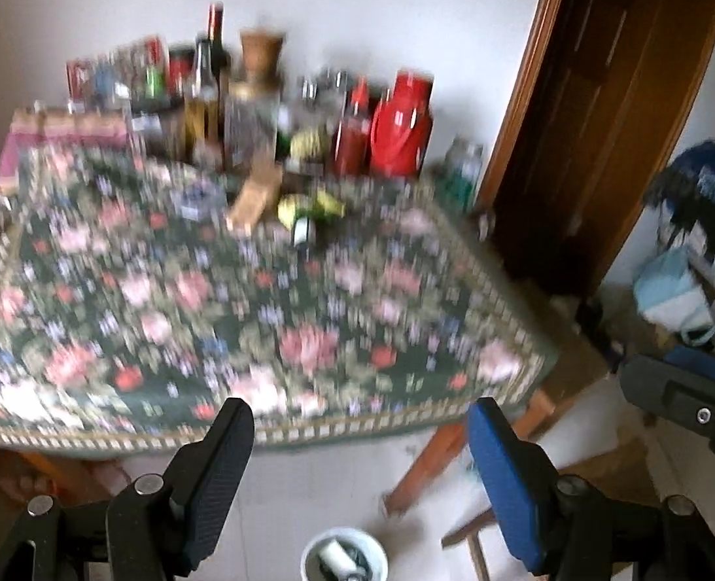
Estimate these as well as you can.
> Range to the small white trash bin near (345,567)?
744 mm.
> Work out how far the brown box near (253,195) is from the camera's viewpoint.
553 mm.
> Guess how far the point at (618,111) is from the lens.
1360 mm.
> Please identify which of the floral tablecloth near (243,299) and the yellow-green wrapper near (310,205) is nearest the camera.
The floral tablecloth.
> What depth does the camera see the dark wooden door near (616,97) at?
1343 mm.
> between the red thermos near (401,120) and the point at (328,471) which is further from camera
The point at (328,471).
